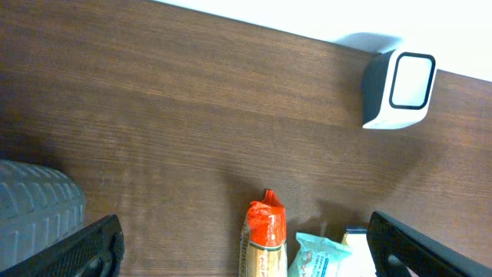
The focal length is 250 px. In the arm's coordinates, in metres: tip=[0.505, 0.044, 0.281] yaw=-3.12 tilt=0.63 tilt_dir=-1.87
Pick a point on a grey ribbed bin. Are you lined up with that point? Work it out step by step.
Grey ribbed bin: at (41, 197)
Spot straight below the gripper: (203, 186)
Gap right in the image ≈ -0.155 m
Gap up in the image ≈ -0.004 m
Image right, in the arm's axes = (cos(yaw), sin(yaw)) = (cos(-3.12), sin(-3.12)) = (-1.000, -0.022)
Image up, in the arm's axes = (-sin(yaw), cos(yaw)) = (0.022, -1.000)
Move = gap right × image right + gap up × image up = -0.155 × (-1.000, -0.022) + (-0.004) × (0.022, -1.000) = (0.155, 0.007) m
Goal = tip + move = (0.505, 0.044) + (0.155, 0.007) = (0.660, 0.051) m
Distance to move = √(0.155² + 0.007²) = 0.155 m
Lined up (within 0.02 m)? 0.155 ≥ 0.02, so no
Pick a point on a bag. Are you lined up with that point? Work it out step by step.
Bag: at (264, 233)
Spot straight below the gripper: (203, 186)
Gap right in the image ≈ 0.079 m
Gap up in the image ≈ -0.058 m
Image right, in the arm's axes = (cos(yaw), sin(yaw)) = (cos(-3.12), sin(-3.12)) = (-1.000, -0.022)
Image up, in the arm's axes = (-sin(yaw), cos(yaw)) = (0.022, -1.000)
Move = gap right × image right + gap up × image up = 0.079 × (-1.000, -0.022) + (-0.058) × (0.022, -1.000) = (-0.080, 0.056) m
Goal = tip + move = (0.505, 0.044) + (-0.080, 0.056) = (0.425, 0.100) m
Distance to move = √((-0.080)² + 0.056²) = 0.098 m
Lined up (within 0.02 m)? 0.098 ≥ 0.02, so no
